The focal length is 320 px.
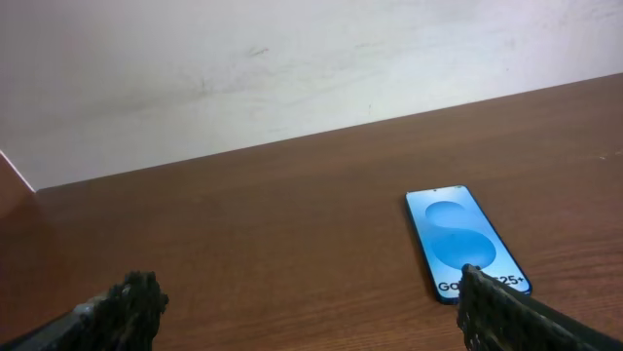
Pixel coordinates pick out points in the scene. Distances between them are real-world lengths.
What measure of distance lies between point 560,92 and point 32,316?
2.842 feet

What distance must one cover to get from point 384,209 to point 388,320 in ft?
0.50

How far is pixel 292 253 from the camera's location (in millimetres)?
354

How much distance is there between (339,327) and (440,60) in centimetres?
50.5

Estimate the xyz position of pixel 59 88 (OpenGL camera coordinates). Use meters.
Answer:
(-0.451, 0.157, -0.559)

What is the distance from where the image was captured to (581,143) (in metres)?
0.43

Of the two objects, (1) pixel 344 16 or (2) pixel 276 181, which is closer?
(2) pixel 276 181

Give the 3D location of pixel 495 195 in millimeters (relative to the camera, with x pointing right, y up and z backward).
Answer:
(217, -23, -371)

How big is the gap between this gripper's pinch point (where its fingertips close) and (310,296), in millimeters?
219

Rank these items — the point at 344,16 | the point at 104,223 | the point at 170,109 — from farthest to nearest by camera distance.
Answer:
the point at 170,109 > the point at 344,16 > the point at 104,223

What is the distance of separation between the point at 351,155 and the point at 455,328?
32.2cm

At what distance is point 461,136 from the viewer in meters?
0.51

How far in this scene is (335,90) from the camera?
592 millimetres

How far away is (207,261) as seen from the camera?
36.8cm

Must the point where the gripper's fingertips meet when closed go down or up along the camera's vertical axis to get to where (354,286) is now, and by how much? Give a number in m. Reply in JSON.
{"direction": "down", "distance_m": 0.071}

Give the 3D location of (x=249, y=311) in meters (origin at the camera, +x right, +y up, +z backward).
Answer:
(-0.059, -0.128, -0.298)

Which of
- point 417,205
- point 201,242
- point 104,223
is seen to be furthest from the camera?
point 104,223

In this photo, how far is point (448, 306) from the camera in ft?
0.87

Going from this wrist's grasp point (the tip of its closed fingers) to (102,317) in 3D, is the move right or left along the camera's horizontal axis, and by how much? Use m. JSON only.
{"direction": "left", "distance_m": 0.046}

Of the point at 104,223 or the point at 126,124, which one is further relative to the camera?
the point at 126,124

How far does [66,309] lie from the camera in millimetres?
345

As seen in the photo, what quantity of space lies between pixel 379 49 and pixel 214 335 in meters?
0.51

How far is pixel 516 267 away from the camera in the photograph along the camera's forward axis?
274mm

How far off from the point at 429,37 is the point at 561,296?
456mm

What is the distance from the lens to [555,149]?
42.9cm

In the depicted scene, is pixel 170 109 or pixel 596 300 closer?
pixel 596 300

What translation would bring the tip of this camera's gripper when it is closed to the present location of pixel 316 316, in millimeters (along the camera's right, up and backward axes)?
(5, -91, -185)
